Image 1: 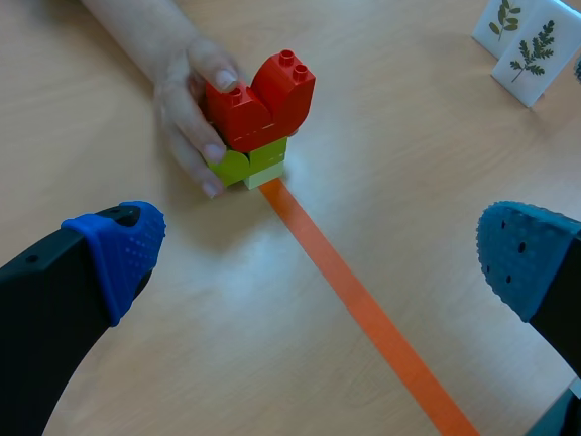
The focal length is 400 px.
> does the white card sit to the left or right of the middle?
right
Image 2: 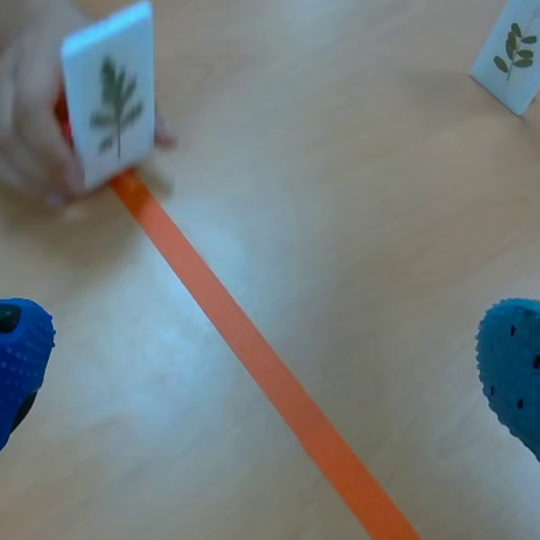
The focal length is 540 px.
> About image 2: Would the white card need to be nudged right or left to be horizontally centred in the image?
right
